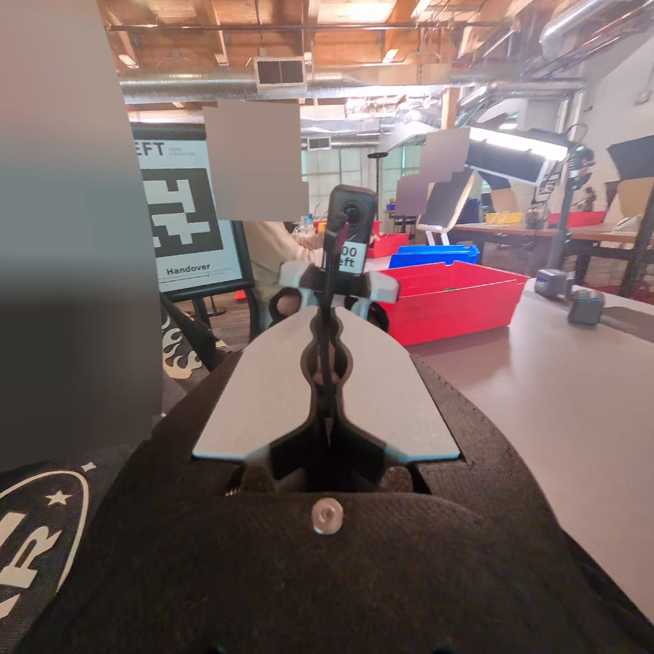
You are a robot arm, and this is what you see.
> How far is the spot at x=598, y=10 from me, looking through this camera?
281 centimeters
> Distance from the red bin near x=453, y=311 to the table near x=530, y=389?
17 centimeters
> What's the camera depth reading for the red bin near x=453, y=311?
50 centimeters
